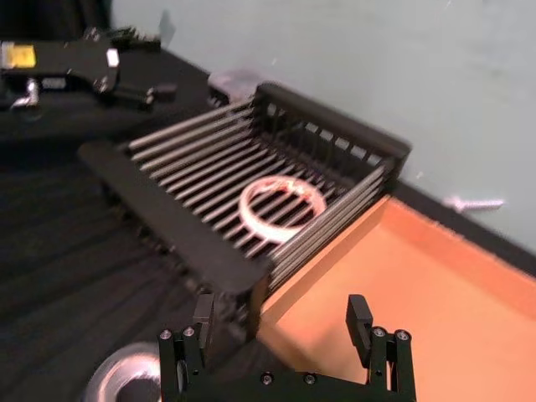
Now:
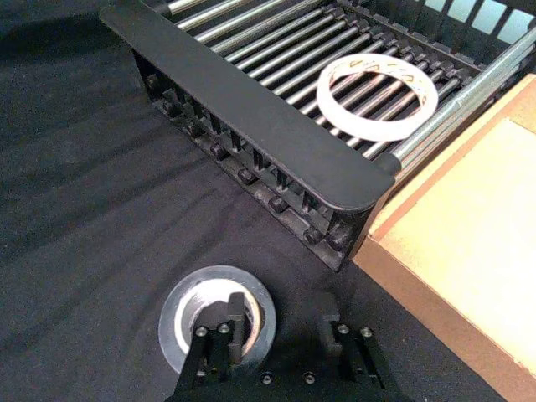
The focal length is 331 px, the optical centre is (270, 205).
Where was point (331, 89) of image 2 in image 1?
[250, 202]
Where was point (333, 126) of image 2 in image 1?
[248, 232]
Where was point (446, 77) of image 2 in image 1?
[337, 194]
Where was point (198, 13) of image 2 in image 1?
[153, 147]
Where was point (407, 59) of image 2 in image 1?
[309, 180]
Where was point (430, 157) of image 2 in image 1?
[311, 255]
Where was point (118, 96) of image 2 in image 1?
[81, 202]
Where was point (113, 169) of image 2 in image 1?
[70, 262]
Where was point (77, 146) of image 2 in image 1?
[41, 242]
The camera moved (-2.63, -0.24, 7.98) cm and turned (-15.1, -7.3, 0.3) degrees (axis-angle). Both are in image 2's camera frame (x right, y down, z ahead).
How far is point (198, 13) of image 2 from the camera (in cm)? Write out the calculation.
In image 1: (153, 147)
Lens distortion: small
Corrected for the turn = (153, 147) rotated by (15.1, 7.3, -0.3) degrees = (191, 55)
Disparity in y = 55 − 13 = 42 px
Pixels from centre = 55 − 205 = -150 px
Depth = (focal length × move down − pixels from centre × move ahead) / disparity = (331 × (-0.24) − (-150) × 7.98) / 42 = (-79.44 − (-1197)) / 42 = 1117.56 / 42 = 26.6 cm
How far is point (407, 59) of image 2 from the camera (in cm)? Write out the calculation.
In image 1: (309, 180)
Lens distortion: small
Corrected for the turn = (309, 180) rotated by (15.1, 7.3, -0.3) degrees = (356, 86)
Disparity in x = 356 − 407 = -51 px
Pixels from centre = 356 − 270 = 86 px
Depth = (focal length × move right − pixels from centre × move ahead) / disparity = (331 × (-2.63) − 86 × 7.98) / (-51) = (-870.53 − 686.28) / (-51) = -1556.81 / (-51) = 30.5 cm
